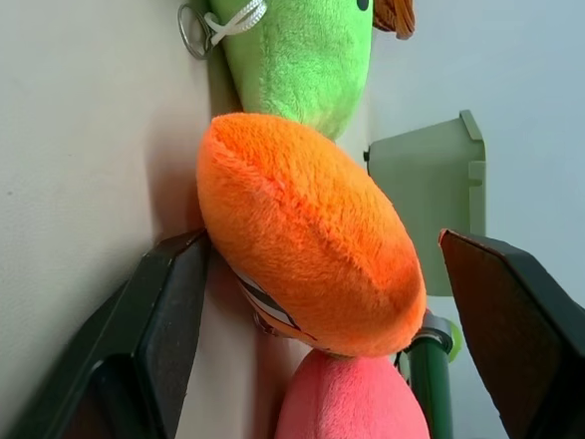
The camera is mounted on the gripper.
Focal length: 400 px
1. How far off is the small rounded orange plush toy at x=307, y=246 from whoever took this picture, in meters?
about 0.083 meters
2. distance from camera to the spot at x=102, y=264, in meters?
about 0.075 meters
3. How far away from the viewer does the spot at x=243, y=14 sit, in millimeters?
about 114 millimeters
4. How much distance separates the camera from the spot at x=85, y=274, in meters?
about 0.072 meters
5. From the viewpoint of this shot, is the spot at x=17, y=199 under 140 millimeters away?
yep
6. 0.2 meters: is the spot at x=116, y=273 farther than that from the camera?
nope
